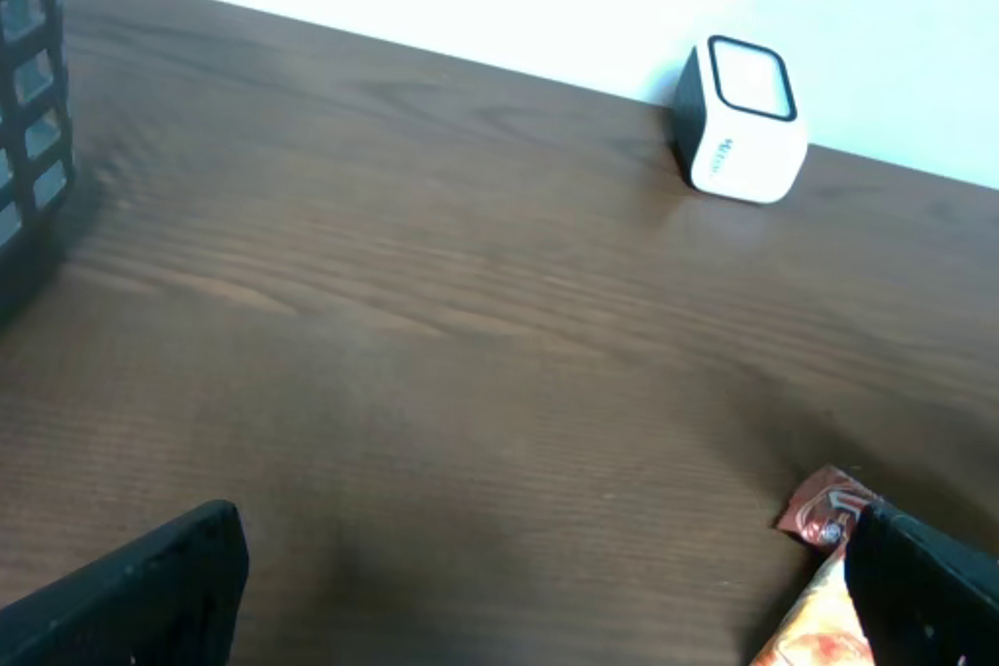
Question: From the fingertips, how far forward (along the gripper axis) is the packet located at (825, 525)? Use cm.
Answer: 14.3 cm

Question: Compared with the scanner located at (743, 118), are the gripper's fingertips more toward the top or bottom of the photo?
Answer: bottom

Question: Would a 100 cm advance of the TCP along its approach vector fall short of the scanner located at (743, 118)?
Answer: nope

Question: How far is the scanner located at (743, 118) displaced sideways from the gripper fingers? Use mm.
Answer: 151 mm right

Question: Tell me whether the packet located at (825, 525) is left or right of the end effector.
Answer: right

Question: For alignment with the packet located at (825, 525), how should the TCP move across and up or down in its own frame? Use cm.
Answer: 12.8 cm right, then 13.8 cm down

